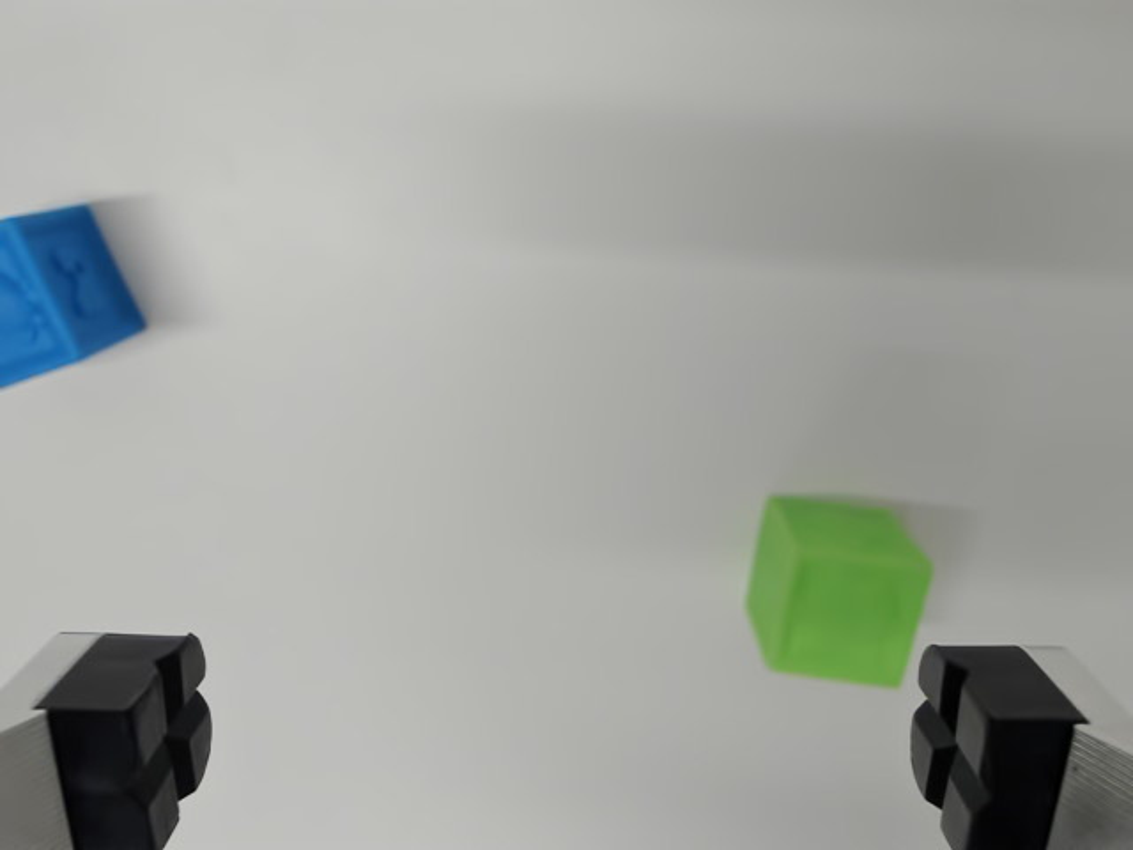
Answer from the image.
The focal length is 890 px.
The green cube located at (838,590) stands 5.2 cm high.
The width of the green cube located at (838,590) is 6.8 cm.
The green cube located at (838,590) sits 34.8 cm from the camera.
